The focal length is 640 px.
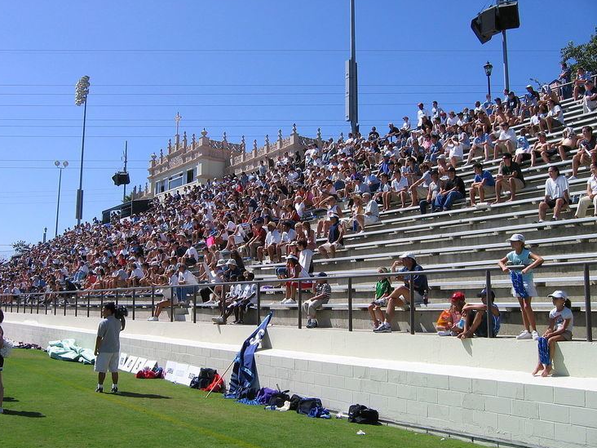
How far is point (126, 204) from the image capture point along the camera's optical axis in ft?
190

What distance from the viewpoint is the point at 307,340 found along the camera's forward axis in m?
11.7

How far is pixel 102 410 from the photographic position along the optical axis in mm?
10191

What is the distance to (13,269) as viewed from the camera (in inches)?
1863

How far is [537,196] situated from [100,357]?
33.1 feet

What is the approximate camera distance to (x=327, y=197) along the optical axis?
1974 cm

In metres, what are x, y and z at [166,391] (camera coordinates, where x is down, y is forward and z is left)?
(3.37, 12.83, 2.66)

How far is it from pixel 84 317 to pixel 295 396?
44.1 ft

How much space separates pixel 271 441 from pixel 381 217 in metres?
10.4

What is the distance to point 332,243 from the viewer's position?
16.3 m

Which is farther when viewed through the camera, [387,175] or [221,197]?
[221,197]

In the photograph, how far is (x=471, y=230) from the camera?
13.8m

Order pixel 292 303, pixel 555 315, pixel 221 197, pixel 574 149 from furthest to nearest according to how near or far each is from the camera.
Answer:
pixel 221 197
pixel 574 149
pixel 292 303
pixel 555 315

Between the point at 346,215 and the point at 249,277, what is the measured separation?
5.82 m

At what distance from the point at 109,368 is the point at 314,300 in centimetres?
442

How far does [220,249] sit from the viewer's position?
2205 centimetres

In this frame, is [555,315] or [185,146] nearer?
[555,315]

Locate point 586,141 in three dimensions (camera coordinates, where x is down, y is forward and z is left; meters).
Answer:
(-1.86, 14.44, -6.52)

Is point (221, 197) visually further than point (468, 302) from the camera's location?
Yes

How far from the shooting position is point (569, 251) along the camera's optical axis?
1103 cm

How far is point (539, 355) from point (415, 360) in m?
2.13

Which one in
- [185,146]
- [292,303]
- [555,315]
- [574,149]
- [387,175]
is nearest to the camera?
[555,315]

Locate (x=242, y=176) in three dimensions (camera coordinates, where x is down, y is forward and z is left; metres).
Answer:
(-2.50, 33.62, 2.95)
